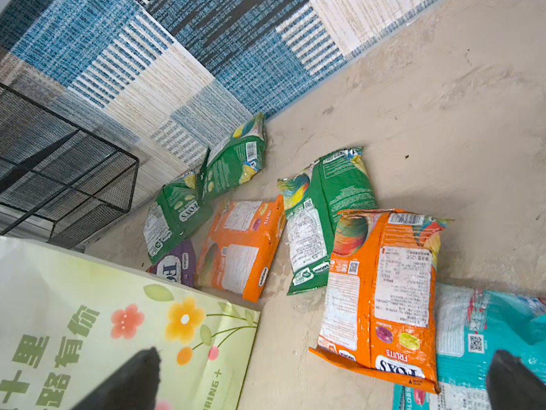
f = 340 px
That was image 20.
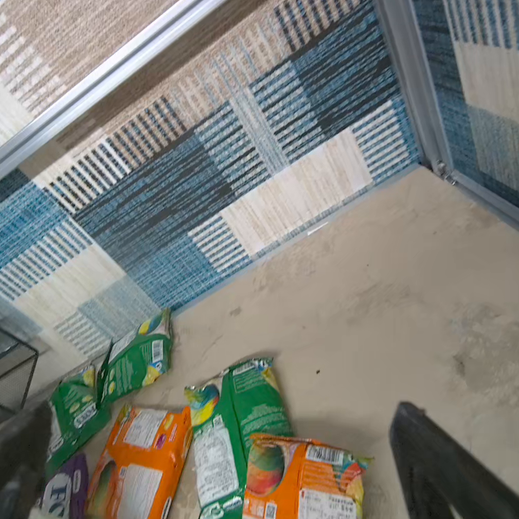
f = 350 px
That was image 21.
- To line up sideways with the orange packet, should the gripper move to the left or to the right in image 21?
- left
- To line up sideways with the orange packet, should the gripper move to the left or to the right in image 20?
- right
